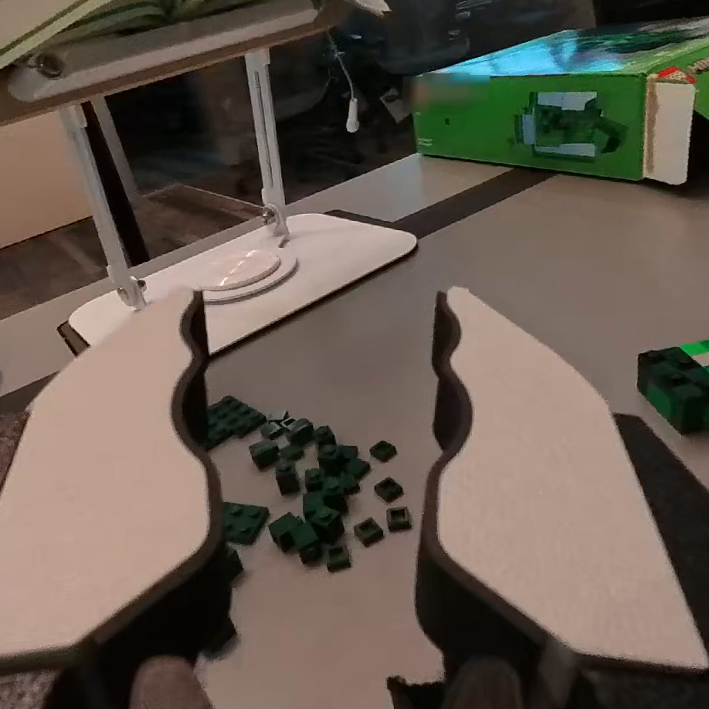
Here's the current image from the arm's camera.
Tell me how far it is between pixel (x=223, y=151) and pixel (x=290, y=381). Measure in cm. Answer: approx 391.5 cm
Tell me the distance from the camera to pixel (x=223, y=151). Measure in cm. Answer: It's about 391.6 cm away.
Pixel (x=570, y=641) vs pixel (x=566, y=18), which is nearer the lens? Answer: Pixel (x=570, y=641) is closer.
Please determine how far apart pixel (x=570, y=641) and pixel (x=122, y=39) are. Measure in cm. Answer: That's roughly 34.4 cm.
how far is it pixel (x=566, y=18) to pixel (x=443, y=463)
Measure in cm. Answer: 422.0 cm
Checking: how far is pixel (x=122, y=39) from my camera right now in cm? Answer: 31.1 cm.
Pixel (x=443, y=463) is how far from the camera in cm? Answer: About 8.9 cm.
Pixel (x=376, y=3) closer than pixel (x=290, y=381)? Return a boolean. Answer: False
